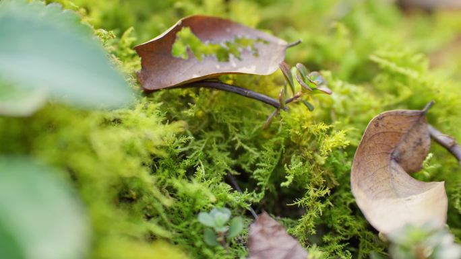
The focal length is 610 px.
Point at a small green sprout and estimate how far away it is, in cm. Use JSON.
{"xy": [220, 227], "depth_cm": 16.8}
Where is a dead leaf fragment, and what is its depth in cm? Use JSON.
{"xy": [207, 65], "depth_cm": 20.9}
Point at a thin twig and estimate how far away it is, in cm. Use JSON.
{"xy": [234, 91], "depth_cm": 20.2}
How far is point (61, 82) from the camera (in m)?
0.15
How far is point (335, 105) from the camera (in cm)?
22.0
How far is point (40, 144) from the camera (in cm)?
15.8
